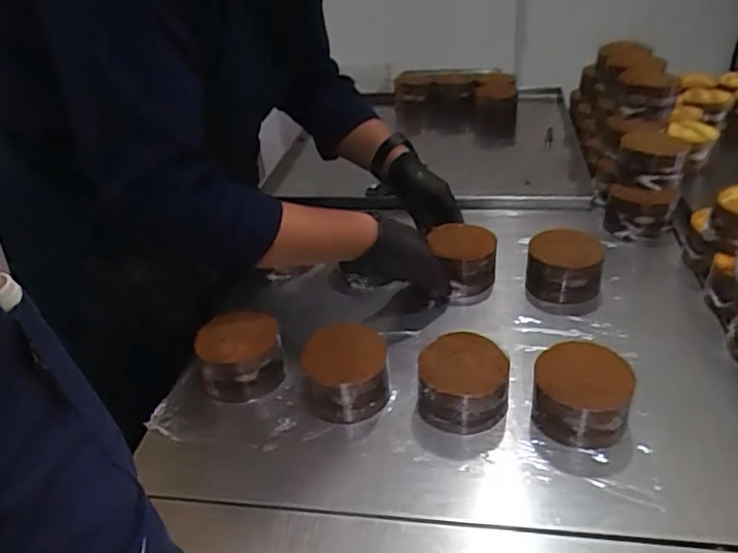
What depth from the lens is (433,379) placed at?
2.032 ft

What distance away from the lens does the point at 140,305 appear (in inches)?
33.54

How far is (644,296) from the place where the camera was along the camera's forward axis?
0.802 meters

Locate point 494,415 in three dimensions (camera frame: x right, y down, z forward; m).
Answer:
(0.133, 0.148, 0.629)

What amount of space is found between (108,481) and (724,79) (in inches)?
52.79

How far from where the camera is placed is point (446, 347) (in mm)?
655

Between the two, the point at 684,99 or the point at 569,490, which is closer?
the point at 569,490

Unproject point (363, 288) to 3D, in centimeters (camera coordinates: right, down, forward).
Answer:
(-0.8, 1.7, 86.4)

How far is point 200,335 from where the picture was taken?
2.297 feet

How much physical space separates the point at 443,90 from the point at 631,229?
704 millimetres

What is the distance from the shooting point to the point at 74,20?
1.824ft

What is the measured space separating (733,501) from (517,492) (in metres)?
0.193

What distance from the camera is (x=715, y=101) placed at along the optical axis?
3.829ft

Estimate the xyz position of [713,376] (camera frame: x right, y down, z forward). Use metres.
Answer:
(0.387, 0.112, 0.668)

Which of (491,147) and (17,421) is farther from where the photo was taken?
(491,147)

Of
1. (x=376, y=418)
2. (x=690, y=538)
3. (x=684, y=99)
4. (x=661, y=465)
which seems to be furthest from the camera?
(x=684, y=99)

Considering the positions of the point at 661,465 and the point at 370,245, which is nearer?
the point at 661,465

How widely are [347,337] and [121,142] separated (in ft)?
1.018

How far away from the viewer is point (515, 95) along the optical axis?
4.024 ft

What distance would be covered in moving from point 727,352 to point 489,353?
0.288 m

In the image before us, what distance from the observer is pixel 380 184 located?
0.986 metres

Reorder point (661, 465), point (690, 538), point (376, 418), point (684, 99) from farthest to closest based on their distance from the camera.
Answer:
point (684, 99)
point (376, 418)
point (661, 465)
point (690, 538)

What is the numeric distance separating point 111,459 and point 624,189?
2.718 feet
